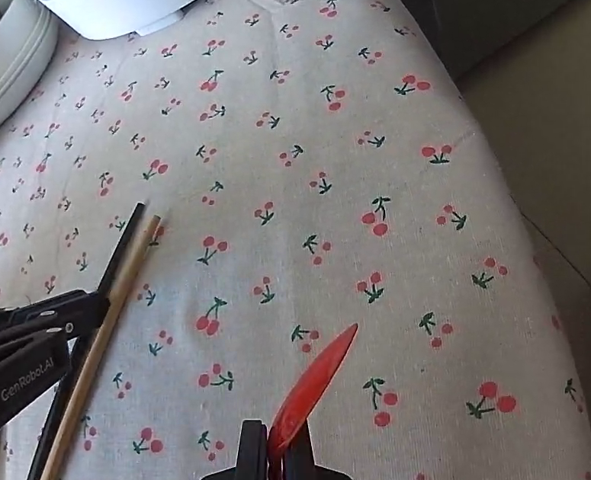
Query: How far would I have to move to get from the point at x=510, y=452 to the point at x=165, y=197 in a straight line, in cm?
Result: 21.0 cm
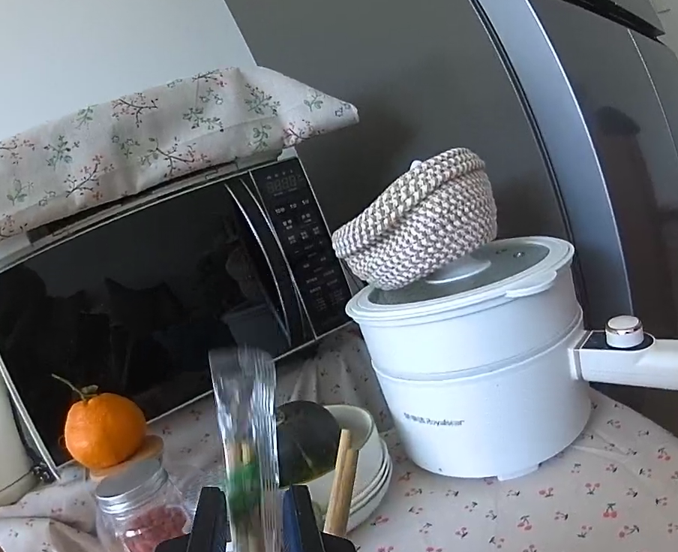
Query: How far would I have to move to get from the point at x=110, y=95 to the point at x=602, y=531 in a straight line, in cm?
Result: 100.3 cm
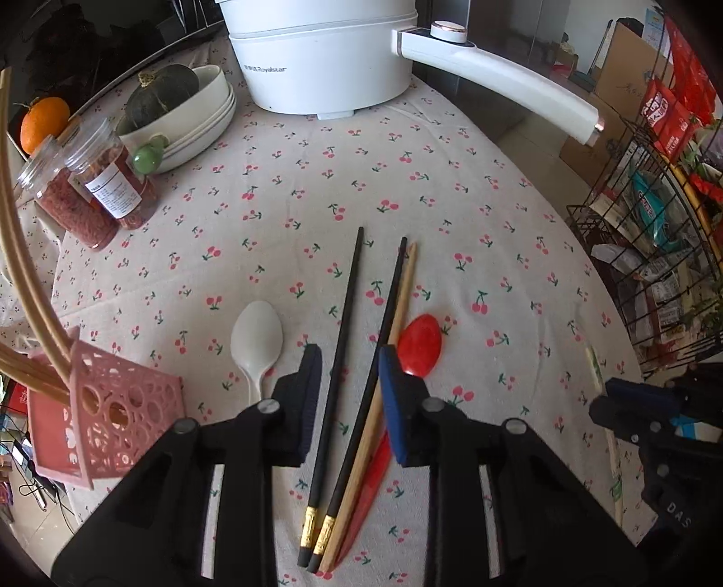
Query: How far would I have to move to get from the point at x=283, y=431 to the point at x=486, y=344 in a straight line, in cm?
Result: 14.5 cm
